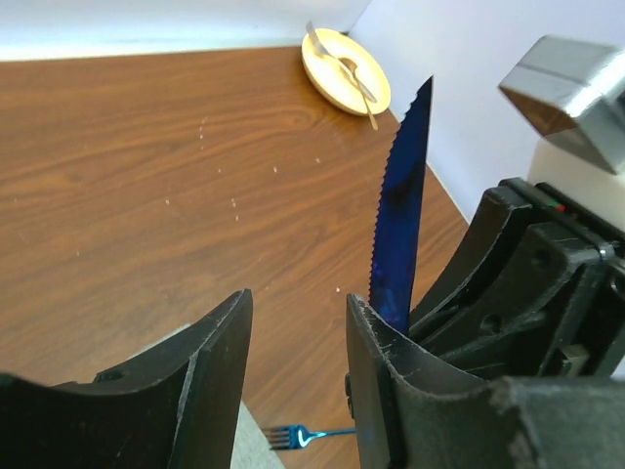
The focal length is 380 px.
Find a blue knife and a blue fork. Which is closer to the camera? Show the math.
Blue knife: at (395, 239), depth: about 13.8 cm
Blue fork: at (289, 437), depth: about 40.4 cm
Comparison: 13.8 < 40.4
Answer: blue knife
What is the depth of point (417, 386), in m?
0.064
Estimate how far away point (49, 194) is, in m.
0.383
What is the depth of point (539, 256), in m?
0.140
